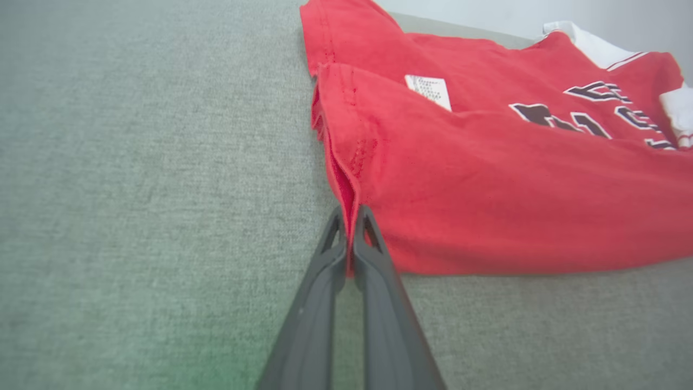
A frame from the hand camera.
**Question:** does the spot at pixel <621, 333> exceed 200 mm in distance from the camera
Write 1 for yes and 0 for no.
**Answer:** 0

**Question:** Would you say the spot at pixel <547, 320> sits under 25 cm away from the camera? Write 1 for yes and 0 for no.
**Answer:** 1

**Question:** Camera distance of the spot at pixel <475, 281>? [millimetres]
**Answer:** 117 mm.

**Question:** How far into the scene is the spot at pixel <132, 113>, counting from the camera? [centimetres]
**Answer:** 12.9 cm.

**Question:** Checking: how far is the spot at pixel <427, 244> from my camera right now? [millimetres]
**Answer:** 116 mm.

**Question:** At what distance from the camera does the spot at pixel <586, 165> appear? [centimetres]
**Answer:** 15.1 cm.

